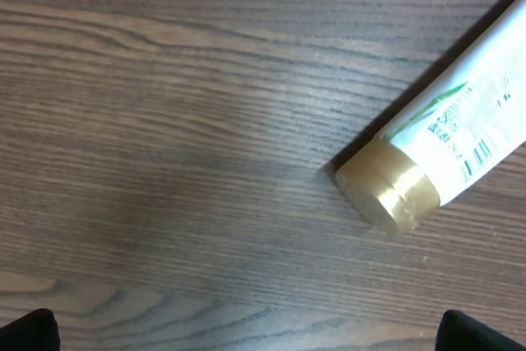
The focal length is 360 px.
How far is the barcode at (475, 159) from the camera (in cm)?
17.5
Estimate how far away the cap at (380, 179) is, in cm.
17.2
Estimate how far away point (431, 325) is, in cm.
23.1
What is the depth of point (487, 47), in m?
0.172
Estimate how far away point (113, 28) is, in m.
0.206
